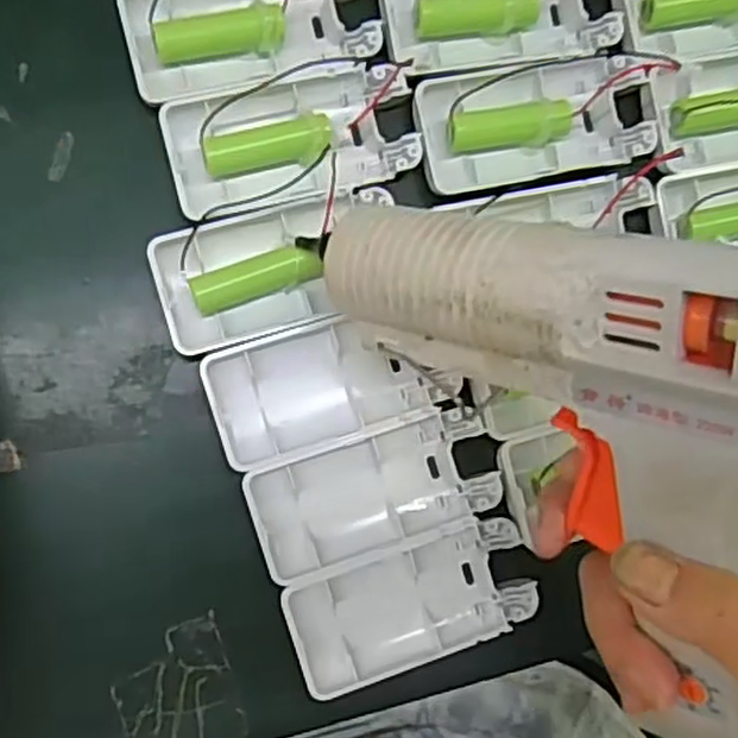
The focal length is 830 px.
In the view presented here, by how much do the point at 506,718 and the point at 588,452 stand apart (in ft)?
0.586

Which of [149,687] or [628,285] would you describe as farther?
[149,687]

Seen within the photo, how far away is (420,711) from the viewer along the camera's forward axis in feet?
1.198

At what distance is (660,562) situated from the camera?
0.237 m

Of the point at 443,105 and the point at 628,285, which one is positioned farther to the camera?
the point at 443,105

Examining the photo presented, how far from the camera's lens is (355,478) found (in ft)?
1.061

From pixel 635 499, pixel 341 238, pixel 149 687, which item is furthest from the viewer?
pixel 149 687

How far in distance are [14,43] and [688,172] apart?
26.8 centimetres

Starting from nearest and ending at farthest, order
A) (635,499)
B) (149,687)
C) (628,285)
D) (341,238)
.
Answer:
(628,285) < (635,499) < (341,238) < (149,687)

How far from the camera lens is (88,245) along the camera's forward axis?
310 millimetres

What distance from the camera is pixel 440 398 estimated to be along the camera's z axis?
32.1 centimetres

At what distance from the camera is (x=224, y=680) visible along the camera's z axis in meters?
0.310

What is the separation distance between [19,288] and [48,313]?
0.014 meters

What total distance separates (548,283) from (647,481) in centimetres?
6.5

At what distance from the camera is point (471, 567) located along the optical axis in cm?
33.1

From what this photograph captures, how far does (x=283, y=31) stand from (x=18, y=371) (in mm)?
164

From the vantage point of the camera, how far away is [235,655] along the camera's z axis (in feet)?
1.034

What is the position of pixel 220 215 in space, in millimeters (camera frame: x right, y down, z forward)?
(-55, -57, 306)

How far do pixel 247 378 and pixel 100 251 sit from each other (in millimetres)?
74

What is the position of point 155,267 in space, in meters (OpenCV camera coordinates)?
(-0.079, -0.037, 0.301)

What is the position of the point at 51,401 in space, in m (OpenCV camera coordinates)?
(-0.120, 0.012, 0.303)

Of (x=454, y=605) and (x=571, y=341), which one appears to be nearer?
(x=571, y=341)

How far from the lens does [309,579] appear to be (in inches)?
12.02
